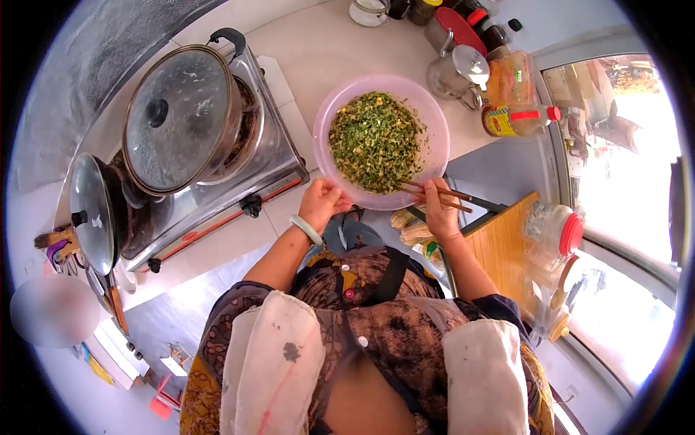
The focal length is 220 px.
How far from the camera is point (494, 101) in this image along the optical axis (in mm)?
431

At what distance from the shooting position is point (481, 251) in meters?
0.527

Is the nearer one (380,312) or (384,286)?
(380,312)

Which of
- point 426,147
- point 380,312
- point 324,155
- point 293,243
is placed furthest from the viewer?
point 426,147

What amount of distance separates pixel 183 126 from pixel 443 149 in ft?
1.604

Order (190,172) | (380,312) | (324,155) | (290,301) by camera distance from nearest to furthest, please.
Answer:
1. (290,301)
2. (380,312)
3. (190,172)
4. (324,155)

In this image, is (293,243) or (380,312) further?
(293,243)

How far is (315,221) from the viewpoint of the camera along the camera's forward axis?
1.251 feet

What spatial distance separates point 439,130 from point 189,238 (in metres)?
0.653

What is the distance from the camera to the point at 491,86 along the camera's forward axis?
416mm

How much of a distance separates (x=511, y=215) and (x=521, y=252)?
0.142 m

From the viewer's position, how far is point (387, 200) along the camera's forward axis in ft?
1.517

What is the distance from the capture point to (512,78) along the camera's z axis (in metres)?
0.357

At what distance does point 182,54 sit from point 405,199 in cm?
51.2

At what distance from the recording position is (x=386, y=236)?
4.225ft

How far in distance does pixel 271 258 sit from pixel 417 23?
2.237 ft

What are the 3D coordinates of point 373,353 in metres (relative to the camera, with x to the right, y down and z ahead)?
(0.026, 0.131, 0.177)

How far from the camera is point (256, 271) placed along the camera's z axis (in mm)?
340

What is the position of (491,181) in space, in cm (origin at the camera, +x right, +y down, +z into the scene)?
(61.5, -13.0, 78.1)

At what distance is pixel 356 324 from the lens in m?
0.204

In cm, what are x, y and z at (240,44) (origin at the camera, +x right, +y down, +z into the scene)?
(-15.5, -24.8, 23.2)

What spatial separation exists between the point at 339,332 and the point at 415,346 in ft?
0.252

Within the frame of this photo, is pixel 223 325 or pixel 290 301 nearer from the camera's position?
pixel 290 301
